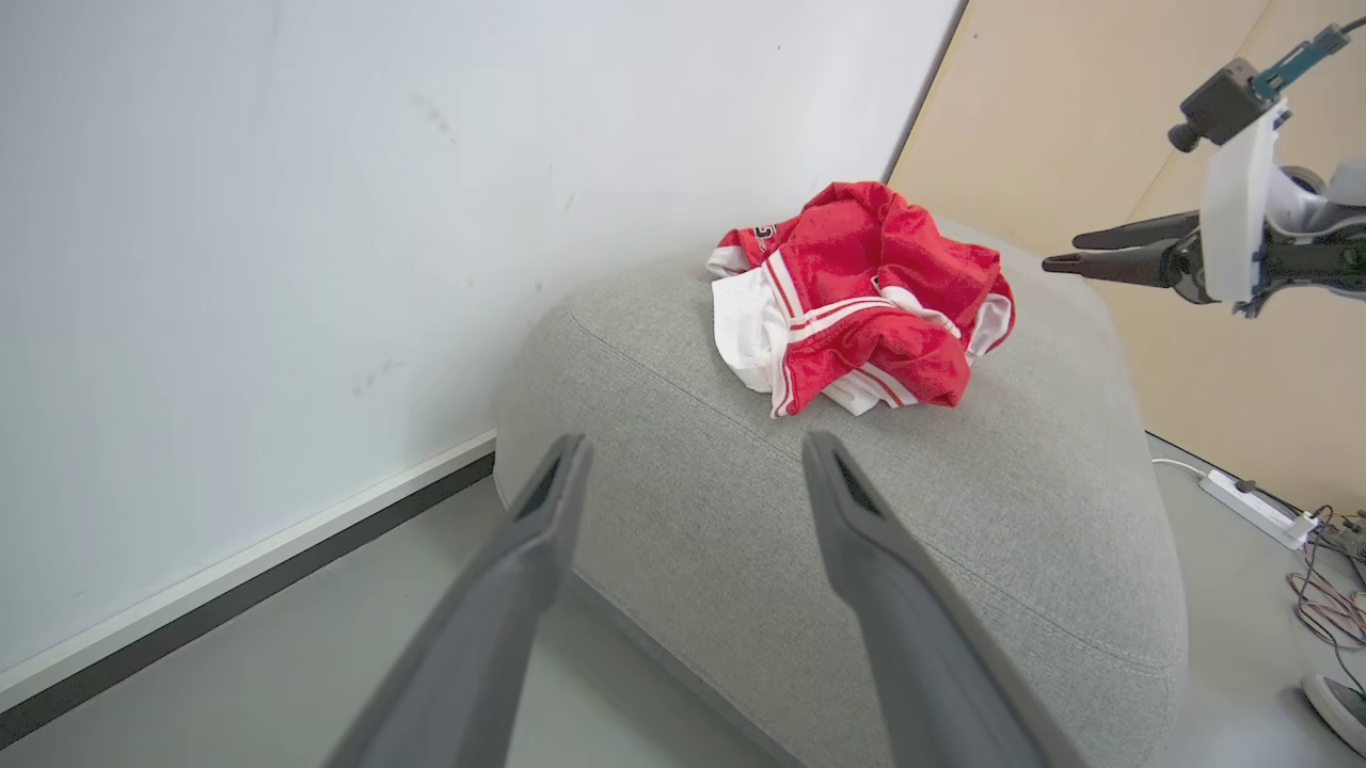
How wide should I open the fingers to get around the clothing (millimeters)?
239 mm

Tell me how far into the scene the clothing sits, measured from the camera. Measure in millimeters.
352 mm

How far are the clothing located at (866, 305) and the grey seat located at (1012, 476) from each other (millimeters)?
159 mm

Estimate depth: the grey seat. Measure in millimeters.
358 mm

